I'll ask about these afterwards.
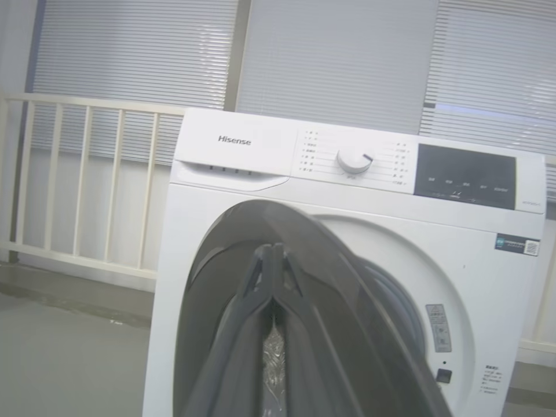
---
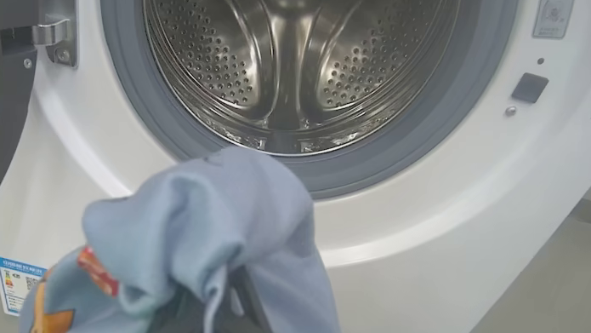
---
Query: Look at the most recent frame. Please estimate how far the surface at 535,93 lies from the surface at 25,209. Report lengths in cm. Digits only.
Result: 49.7
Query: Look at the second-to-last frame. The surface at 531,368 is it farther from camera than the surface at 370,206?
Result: Yes.
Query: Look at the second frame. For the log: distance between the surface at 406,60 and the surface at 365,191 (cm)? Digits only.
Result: 12.8
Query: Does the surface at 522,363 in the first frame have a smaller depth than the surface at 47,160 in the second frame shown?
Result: No.
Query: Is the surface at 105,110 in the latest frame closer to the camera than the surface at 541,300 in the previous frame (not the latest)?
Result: Yes.
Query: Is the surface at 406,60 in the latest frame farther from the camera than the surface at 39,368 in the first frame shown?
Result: No.
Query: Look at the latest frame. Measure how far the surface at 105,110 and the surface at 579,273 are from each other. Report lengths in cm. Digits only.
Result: 112.1
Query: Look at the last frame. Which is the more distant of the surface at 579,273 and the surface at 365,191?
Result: surface at 579,273
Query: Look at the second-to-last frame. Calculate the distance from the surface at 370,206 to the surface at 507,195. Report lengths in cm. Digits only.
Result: 19.2
